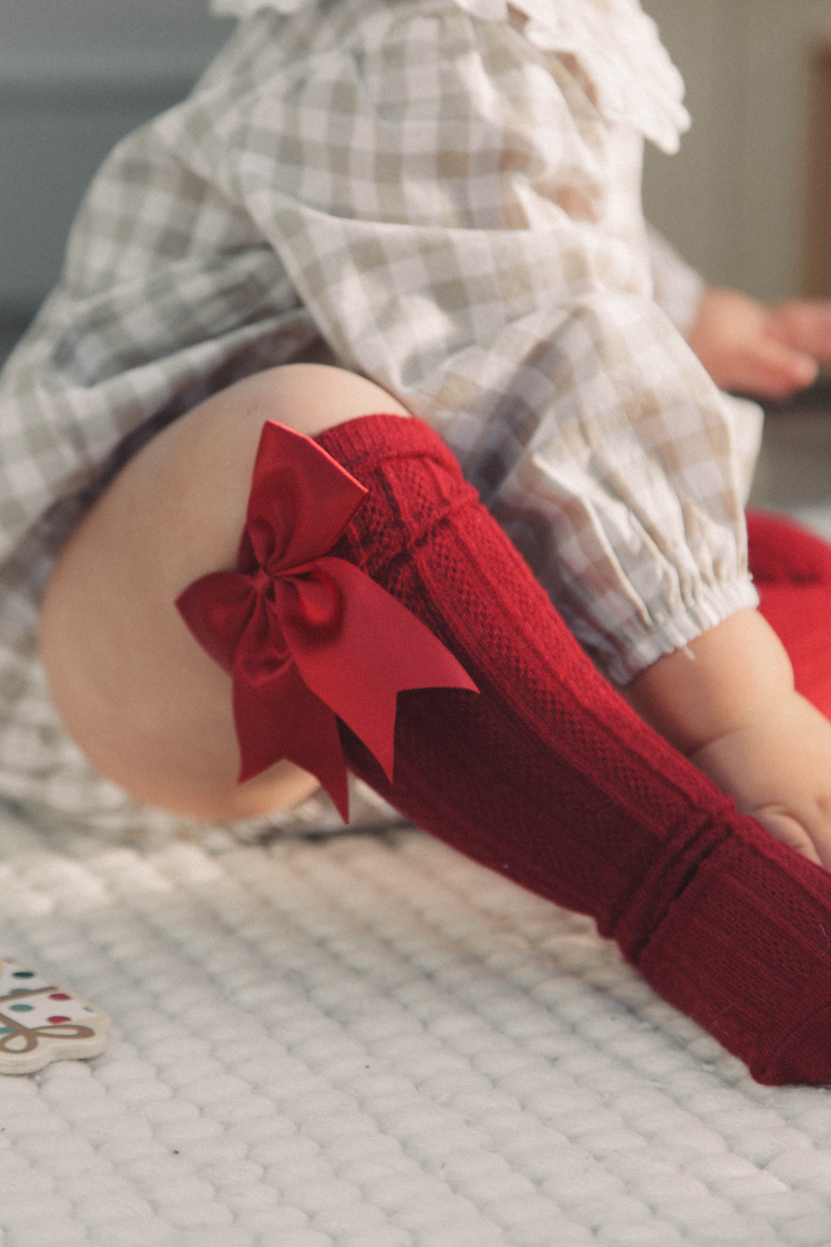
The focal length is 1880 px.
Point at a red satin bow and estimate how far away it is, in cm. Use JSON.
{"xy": [310, 622], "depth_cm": 44.3}
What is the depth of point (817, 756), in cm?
45.8
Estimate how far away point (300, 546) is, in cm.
44.4
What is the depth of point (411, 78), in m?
0.49
